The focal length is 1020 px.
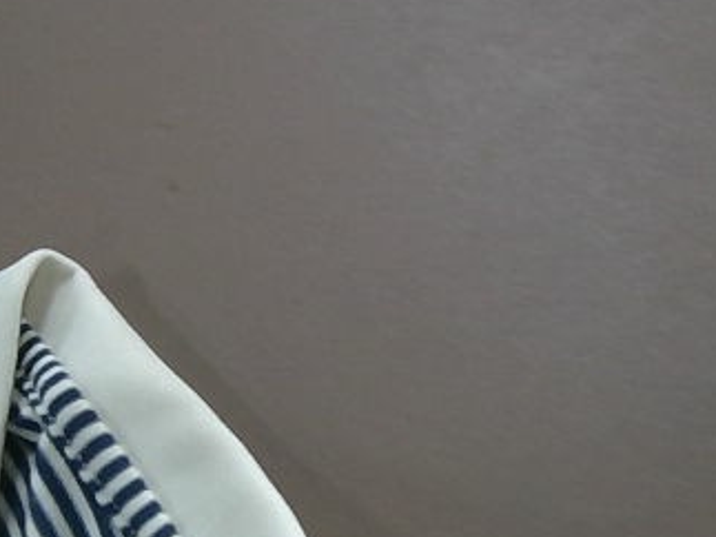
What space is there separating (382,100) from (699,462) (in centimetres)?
11.7

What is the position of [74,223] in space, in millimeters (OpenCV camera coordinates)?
(-76, -12, 271)

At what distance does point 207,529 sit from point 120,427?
0.104ft

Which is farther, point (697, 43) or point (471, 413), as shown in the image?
point (697, 43)

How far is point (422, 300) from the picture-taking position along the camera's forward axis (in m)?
0.236

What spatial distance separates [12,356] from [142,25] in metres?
0.116

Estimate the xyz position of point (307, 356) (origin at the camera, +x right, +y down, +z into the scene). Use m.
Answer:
(-0.012, 0.020, 0.236)

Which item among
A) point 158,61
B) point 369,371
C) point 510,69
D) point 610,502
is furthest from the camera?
point 158,61

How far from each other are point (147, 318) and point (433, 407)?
76mm

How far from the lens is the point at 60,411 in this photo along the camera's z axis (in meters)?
0.220

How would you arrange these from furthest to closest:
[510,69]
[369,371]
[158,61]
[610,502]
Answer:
1. [158,61]
2. [510,69]
3. [369,371]
4. [610,502]

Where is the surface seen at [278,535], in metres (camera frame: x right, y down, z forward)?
(-0.015, 0.050, 0.190)

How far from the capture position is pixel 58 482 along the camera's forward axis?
0.215 m

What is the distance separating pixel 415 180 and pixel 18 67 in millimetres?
132

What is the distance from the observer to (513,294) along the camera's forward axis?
231 mm

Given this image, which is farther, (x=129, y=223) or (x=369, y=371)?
(x=129, y=223)

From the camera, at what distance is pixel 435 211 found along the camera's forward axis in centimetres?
24.5

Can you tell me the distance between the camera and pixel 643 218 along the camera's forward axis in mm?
231

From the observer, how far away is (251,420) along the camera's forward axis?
0.232 metres

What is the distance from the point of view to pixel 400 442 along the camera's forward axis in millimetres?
221

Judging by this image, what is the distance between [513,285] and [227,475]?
0.078 meters

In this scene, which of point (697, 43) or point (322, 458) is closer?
point (322, 458)

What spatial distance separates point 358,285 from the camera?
0.241 metres
